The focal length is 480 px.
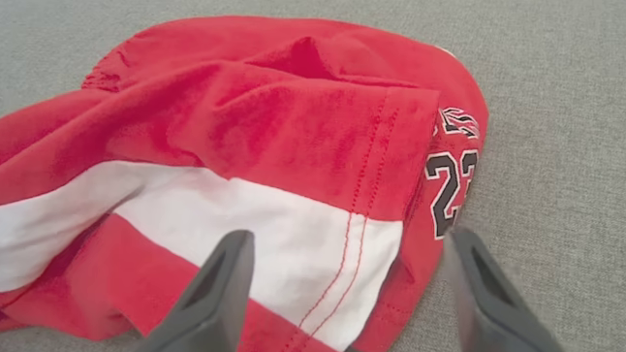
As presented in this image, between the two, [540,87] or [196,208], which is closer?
[196,208]

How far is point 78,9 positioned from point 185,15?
0.105 metres

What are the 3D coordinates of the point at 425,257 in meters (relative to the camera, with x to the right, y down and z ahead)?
(0.041, 0.029, 0.166)

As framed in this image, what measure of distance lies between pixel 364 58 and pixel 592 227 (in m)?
0.126

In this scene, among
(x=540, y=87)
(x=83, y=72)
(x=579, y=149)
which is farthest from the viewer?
(x=83, y=72)

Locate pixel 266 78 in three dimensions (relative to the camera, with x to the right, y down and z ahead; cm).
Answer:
(-1.6, -3.5, 17.7)

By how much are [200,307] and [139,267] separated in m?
0.103

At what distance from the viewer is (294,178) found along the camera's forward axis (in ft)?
0.536

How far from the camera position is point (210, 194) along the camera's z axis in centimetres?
17.8

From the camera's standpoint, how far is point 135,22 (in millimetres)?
371

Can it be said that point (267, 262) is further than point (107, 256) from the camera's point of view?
No

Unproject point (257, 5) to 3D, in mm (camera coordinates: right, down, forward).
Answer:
(-38, -121, 360)

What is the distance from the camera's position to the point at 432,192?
17.1 cm

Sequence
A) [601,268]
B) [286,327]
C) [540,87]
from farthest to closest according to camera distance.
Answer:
[540,87] > [601,268] > [286,327]

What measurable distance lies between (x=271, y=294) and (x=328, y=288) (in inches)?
0.72

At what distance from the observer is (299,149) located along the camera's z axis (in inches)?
6.44

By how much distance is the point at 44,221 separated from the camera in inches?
7.78

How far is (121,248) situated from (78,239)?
0.034 meters

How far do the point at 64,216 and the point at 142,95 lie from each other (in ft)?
0.197

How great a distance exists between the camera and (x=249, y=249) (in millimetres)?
107

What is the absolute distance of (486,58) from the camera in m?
0.271

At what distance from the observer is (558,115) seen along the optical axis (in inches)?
9.03

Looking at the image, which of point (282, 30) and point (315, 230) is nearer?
point (315, 230)
